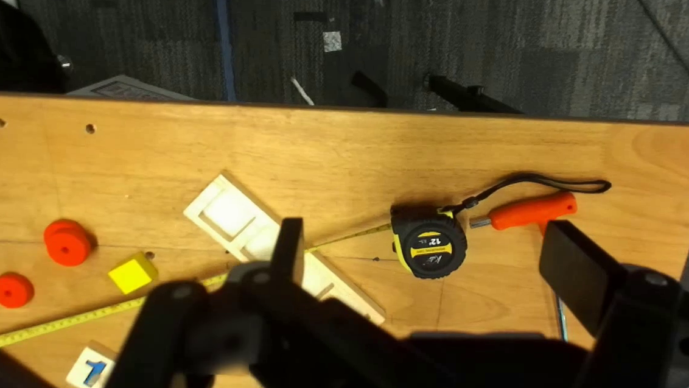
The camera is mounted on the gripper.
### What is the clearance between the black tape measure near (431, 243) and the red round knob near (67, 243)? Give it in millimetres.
281 mm

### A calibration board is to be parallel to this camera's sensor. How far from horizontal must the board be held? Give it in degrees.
22 degrees

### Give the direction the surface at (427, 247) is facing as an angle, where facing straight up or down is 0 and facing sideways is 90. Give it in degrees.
11 degrees

